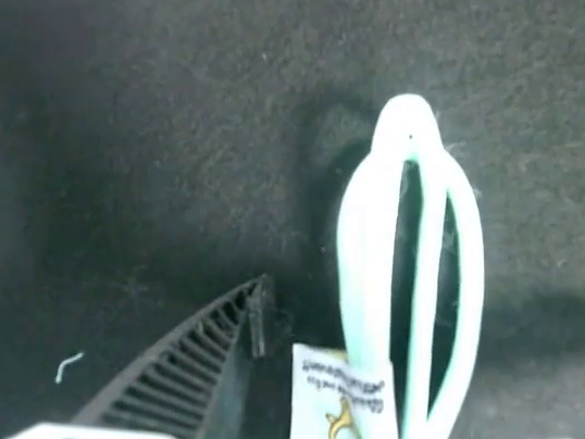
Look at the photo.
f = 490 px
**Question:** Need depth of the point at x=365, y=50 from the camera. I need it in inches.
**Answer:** about 6 in

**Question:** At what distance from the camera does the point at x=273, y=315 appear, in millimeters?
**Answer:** about 147 mm

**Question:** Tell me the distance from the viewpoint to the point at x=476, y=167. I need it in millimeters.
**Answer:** about 136 mm

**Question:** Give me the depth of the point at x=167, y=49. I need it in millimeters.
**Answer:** about 149 mm

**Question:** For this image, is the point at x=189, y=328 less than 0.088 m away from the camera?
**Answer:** no

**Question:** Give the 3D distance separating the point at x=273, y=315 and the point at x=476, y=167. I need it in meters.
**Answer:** about 0.07 m

